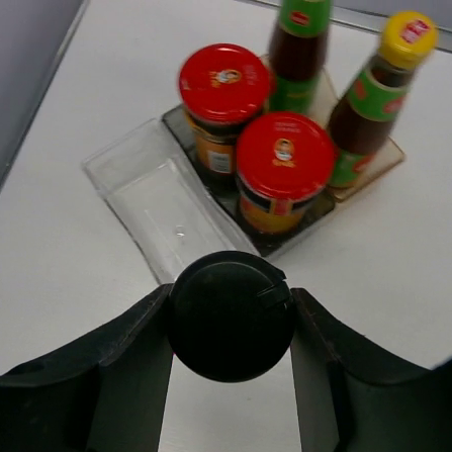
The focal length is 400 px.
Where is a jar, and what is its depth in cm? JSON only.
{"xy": [285, 152], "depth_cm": 26.8}
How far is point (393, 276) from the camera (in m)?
0.389
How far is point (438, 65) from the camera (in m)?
0.463
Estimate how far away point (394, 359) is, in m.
0.080
